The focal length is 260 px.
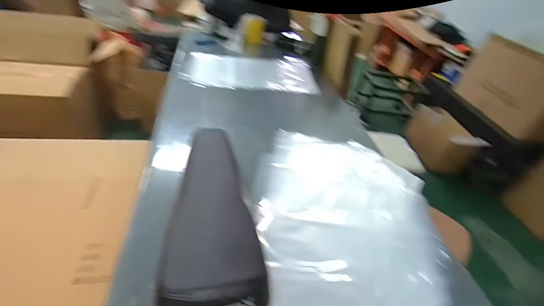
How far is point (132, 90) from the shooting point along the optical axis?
5.988 ft

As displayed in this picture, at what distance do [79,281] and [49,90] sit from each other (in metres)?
1.299

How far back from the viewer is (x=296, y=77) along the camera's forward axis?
138.7 cm

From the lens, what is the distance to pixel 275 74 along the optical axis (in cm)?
135.1

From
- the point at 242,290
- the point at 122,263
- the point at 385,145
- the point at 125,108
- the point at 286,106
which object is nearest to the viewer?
the point at 242,290

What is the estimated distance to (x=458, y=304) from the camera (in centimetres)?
55.3

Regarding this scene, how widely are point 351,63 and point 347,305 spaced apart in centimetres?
106.3

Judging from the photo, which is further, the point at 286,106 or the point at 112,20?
the point at 112,20

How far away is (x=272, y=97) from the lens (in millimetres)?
1103

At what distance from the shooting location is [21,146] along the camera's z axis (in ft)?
3.175

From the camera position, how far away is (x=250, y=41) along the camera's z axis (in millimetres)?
1665

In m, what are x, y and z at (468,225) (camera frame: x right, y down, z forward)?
(1.545, 0.574, 2.033)

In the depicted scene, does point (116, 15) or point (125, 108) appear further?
point (116, 15)

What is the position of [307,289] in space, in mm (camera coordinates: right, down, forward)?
(81, 315, 595)

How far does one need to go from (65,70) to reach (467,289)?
2.058m

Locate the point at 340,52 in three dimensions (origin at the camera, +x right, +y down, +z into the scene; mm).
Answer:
(338, -493, 1266)

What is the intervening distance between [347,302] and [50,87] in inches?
72.78

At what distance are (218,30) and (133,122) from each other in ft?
2.946

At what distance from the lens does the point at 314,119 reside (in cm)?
134.2

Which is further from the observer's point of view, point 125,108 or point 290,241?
point 125,108

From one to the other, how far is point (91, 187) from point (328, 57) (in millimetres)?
1253

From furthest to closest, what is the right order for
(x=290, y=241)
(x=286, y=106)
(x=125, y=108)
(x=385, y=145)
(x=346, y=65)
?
(x=125, y=108)
(x=385, y=145)
(x=346, y=65)
(x=286, y=106)
(x=290, y=241)

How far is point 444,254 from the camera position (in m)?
0.653
